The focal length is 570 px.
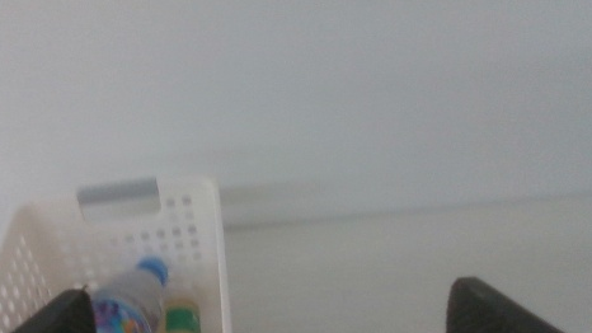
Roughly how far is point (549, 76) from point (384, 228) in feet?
0.80

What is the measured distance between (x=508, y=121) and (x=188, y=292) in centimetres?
39.1

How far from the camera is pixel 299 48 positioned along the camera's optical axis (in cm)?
55.6

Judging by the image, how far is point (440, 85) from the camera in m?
0.61

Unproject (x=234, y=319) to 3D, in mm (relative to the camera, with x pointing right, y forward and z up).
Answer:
(-64, 595, -160)

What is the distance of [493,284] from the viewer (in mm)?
624

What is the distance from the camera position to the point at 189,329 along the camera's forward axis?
0.49 meters

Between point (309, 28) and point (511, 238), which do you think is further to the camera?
point (511, 238)

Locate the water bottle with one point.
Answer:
(123, 329)

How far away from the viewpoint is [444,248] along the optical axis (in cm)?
67.3

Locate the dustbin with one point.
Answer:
[210,266]

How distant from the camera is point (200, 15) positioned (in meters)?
0.52

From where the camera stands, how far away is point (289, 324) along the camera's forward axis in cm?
58.5

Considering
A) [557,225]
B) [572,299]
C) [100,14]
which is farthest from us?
[557,225]

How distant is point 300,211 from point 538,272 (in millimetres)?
264

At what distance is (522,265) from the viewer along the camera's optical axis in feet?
2.13

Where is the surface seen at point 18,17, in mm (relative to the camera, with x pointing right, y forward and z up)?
(-248, 503, 134)

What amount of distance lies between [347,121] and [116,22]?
0.25 m
